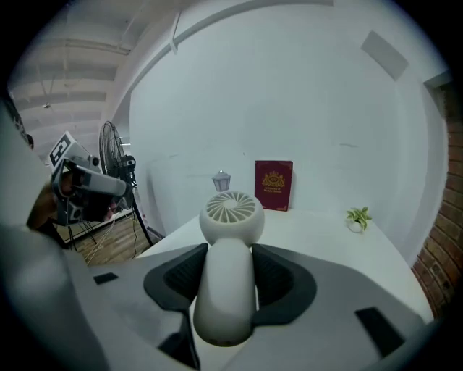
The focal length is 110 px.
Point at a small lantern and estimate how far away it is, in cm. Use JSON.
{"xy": [221, 180], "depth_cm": 41.9}
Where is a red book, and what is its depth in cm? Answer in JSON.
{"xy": [273, 175], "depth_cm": 43.9}
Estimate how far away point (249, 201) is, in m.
0.120
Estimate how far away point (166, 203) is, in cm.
94.5
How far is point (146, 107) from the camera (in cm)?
76.4
